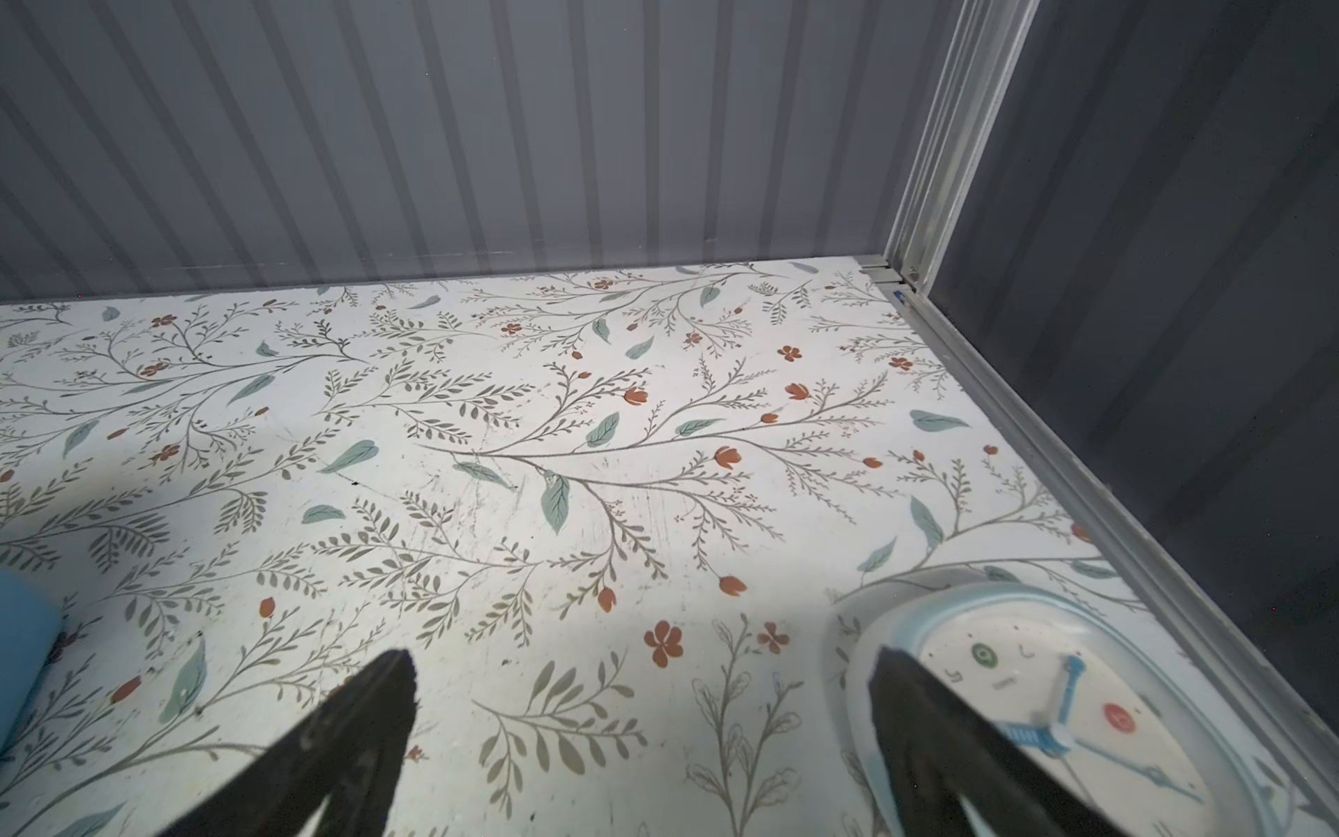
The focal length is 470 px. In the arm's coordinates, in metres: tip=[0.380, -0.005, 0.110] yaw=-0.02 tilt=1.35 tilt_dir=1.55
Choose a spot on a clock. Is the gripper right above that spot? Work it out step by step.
Clock: at (1029, 658)
Where the gripper would land: (644, 813)
Gap right in the picture: about 0.133 m
Gap up in the picture: about 0.032 m
Picture right, in the arm's axes = (cos(yaw), sin(yaw)) = (cos(-0.02), sin(-0.02)) = (1.000, -0.020)
Picture up, in the arm's axes = (-sin(yaw), cos(yaw)) = (0.020, 1.000)
Move = gap right * picture right + gap up * picture up = 0.133 * (1.000, -0.020) + 0.032 * (0.020, 1.000) = (0.134, 0.029) m
Goal = tip + move = (0.380, -0.005) + (0.134, 0.029) = (0.514, 0.024) m
Length of the move = sqrt(0.134^2 + 0.029^2) = 0.137 m
Lined up (within 0.02 m)? 0.137 >= 0.02, so no
